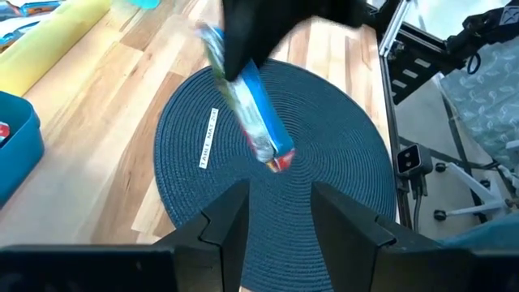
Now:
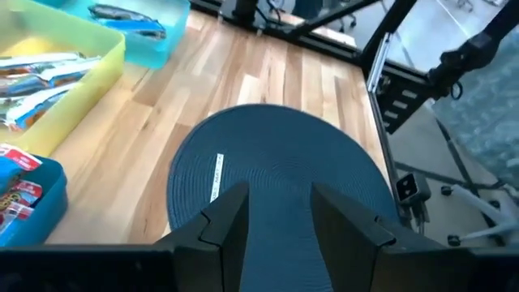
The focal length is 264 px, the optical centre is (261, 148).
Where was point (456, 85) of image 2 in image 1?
[474, 57]
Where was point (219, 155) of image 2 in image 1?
[213, 110]
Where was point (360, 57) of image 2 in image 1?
[375, 17]
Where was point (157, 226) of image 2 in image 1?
[142, 180]
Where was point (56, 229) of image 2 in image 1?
[30, 175]
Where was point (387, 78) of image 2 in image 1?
[401, 43]
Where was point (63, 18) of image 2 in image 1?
out of view
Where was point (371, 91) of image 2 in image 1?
[382, 55]
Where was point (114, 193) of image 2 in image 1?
[96, 141]
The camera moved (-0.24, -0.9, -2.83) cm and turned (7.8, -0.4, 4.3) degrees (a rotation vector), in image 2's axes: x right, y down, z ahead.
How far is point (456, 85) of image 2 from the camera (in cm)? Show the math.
Match in image 1: (474, 57)
Lens distortion: small
Without the rotation = (474, 57) rotated by (-7.8, 0.4, -4.3) degrees = (463, 80)
Parallax in x = 463 - 456 = 7 px, too small to triangulate
Depth ≈ 80.7 cm
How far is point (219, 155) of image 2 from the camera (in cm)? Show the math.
Match in image 1: (213, 110)
Lens distortion: small
Without the rotation = (213, 110) rotated by (-7.8, 0.4, -4.3) degrees = (214, 150)
Parallax in x = 214 - 219 = -5 px, too small to triangulate
Depth ≈ 41.6 cm
